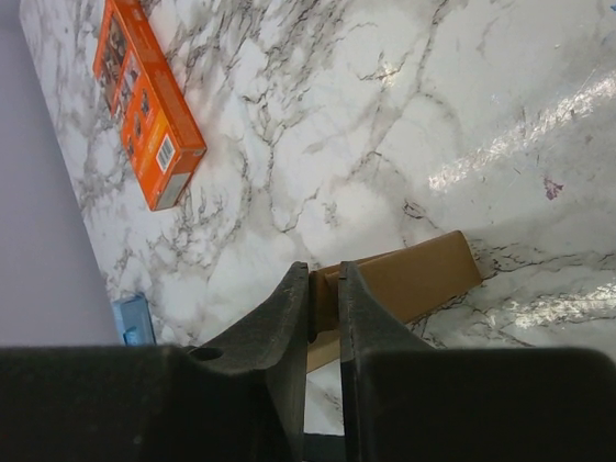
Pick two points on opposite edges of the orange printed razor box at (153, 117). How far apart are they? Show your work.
Actual size ≈ 18.3 cm
Opposite edges: (105, 2), (183, 190)
Size in pixels = √((183 - 105)² + (190 - 2)²) = 204 px
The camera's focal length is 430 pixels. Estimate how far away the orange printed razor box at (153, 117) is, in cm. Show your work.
Depth = focal length × actual size / size in pixels = 430 × 18.3 / 204 = 38.6 cm
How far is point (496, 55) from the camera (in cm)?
17.2
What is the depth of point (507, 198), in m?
0.181
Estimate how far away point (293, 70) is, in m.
0.260
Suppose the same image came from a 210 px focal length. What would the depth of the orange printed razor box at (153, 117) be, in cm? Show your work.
Depth = focal length × actual size / size in pixels = 210 × 18.3 / 204 = 18.8 cm
